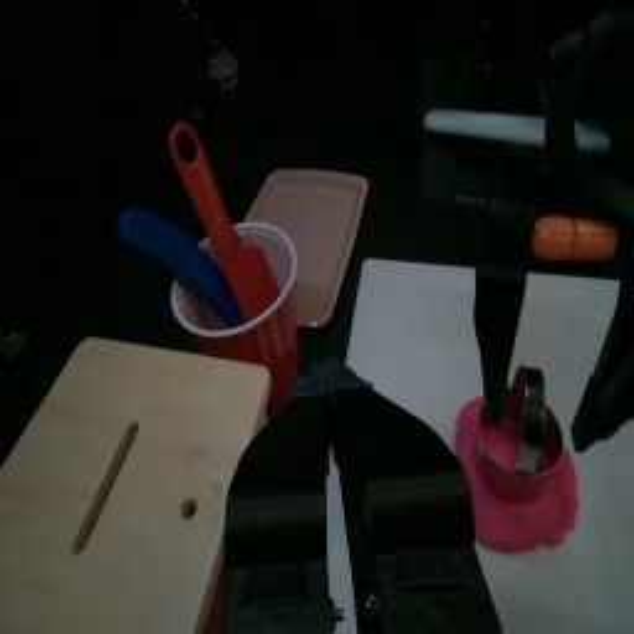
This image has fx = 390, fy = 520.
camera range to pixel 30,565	19.4 centimeters
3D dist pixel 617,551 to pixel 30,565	35.2 centimeters
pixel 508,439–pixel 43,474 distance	29.7 centimeters
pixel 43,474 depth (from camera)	22.0 centimeters
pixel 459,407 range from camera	32.8 centimeters
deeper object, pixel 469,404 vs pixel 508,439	Pixel 469,404
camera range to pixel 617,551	25.6 centimeters
